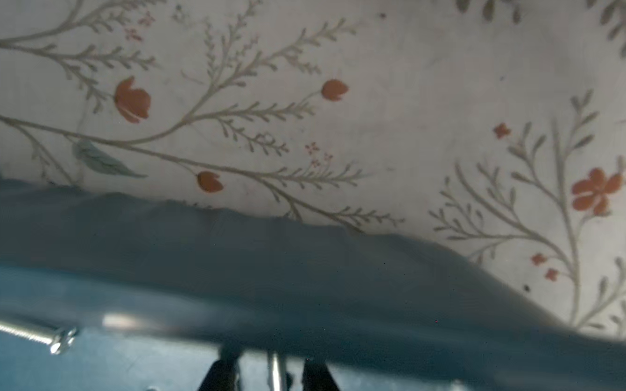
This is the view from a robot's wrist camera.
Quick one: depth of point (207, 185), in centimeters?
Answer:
9.7
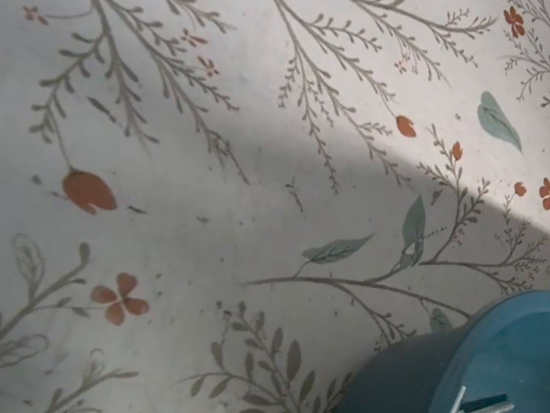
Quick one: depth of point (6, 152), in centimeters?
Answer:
14.5
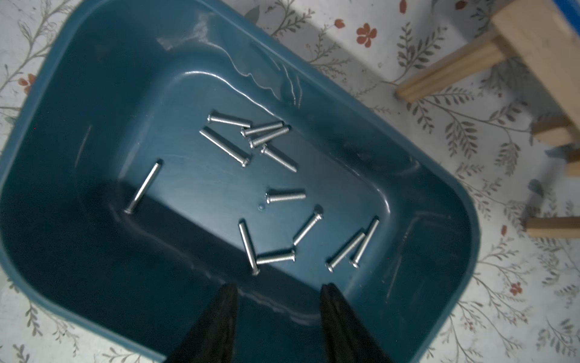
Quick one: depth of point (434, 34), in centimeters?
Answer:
17.7
